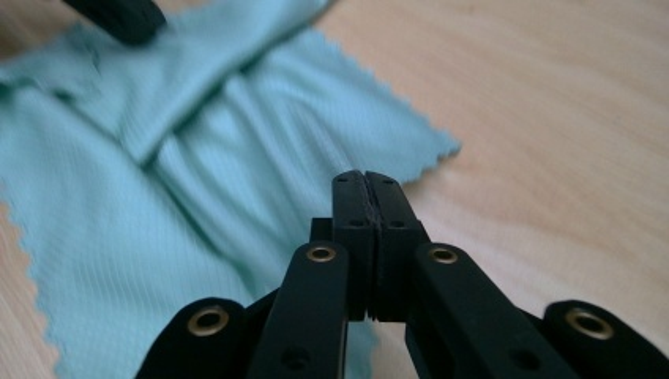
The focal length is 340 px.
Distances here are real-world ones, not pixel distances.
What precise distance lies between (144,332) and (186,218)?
51 millimetres

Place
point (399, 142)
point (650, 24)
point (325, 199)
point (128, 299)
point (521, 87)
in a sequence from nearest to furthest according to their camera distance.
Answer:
1. point (128, 299)
2. point (325, 199)
3. point (399, 142)
4. point (521, 87)
5. point (650, 24)

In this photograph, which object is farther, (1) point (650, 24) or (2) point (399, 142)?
(1) point (650, 24)

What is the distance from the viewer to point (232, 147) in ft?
0.507

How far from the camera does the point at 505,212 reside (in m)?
0.147

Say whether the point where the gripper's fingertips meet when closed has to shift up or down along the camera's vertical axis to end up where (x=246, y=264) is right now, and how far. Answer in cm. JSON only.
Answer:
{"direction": "down", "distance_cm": 1.9}

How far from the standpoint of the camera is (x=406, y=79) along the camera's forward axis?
0.602ft

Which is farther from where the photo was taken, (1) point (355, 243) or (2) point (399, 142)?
(2) point (399, 142)

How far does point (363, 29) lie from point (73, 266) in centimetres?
18.5

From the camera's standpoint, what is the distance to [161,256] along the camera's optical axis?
0.378ft

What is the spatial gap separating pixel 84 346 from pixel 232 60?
135 mm

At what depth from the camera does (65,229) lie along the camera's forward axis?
0.138m

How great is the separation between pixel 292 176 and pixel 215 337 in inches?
3.52

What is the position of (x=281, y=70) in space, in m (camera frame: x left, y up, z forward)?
(0.027, 0.061, 0.177)

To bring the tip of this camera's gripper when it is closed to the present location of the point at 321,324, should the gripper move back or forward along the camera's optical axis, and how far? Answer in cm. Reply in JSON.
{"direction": "back", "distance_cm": 5.7}

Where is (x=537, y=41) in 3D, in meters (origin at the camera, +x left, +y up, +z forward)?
(-0.120, 0.087, 0.201)

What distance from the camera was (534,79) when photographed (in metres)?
0.186

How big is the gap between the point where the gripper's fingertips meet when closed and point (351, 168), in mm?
42

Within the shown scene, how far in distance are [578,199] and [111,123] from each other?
218 mm

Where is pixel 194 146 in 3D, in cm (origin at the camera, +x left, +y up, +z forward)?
(6.2, 1.9, 15.4)

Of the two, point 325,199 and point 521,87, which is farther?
point 521,87

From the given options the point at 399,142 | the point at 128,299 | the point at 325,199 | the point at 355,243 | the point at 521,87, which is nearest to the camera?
the point at 355,243

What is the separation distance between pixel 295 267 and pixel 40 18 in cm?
23.9

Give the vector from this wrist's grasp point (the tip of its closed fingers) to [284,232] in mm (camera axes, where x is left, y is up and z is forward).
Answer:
(27, -9, 11)

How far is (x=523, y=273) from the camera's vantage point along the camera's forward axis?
0.135 meters

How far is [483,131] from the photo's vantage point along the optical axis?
0.168 metres

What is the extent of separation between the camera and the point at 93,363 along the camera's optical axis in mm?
116
